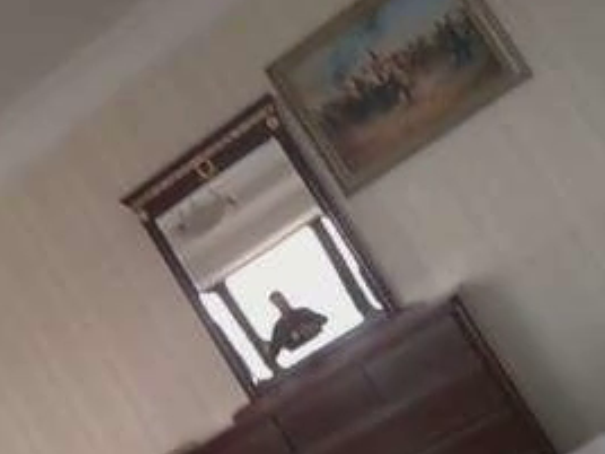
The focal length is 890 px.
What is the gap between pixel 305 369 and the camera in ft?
11.432

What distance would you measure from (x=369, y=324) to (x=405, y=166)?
0.616m

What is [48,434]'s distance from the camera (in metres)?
3.732

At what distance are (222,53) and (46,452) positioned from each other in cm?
186.4

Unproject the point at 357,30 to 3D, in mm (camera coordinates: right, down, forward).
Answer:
(199, -735, 3500)

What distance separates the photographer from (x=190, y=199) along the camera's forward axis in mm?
3571

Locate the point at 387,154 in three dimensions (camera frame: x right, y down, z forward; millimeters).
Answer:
(313, -267, 3479)

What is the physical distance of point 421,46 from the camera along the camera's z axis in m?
3.459

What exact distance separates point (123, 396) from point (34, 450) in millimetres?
501

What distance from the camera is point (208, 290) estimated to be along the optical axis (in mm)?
3559

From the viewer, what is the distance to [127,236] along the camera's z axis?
12.037ft

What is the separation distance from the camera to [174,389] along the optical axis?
3.627 m

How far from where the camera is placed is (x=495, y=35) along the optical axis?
341.1 centimetres

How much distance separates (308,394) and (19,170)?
1648 millimetres

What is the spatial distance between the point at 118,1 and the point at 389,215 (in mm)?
1323

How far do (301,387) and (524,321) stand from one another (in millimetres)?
916

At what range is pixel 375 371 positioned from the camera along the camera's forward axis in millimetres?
3007

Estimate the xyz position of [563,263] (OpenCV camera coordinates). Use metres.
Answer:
(0.945, 0.141, 3.370)
